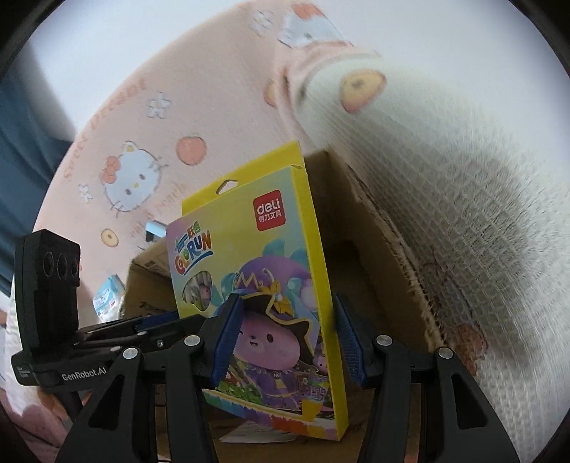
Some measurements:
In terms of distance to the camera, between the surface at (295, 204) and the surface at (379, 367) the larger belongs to the surface at (295, 204).
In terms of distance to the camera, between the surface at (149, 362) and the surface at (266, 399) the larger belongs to the surface at (266, 399).
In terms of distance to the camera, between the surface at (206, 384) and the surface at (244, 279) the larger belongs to the surface at (244, 279).
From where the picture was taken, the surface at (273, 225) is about 116mm away.
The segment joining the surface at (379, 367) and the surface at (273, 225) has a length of 85mm.
